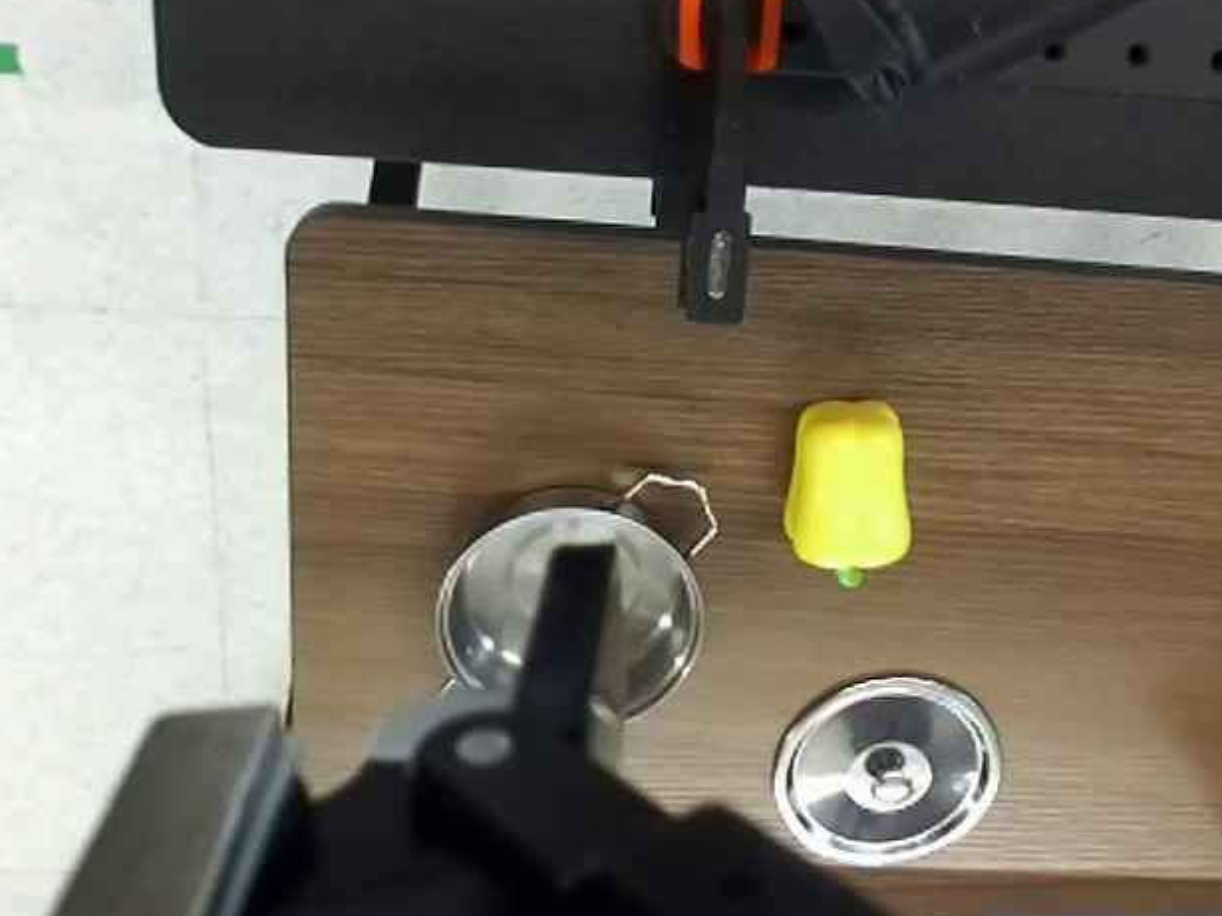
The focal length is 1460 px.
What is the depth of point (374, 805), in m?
0.114
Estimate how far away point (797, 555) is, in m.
0.567
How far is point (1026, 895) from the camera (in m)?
0.696
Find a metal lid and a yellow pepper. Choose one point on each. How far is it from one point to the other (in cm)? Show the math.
Metal lid: pixel (887, 771), depth ≈ 65.9 cm
Yellow pepper: pixel (851, 489), depth ≈ 55.3 cm
Offset across the image ≈ 13.3 cm
Depth offset = 65.9 − 55.3 = 10.6 cm
Distance = √(offset across the image² + depth offset²) = √(13.3² + 10.6²) = 17.0 cm
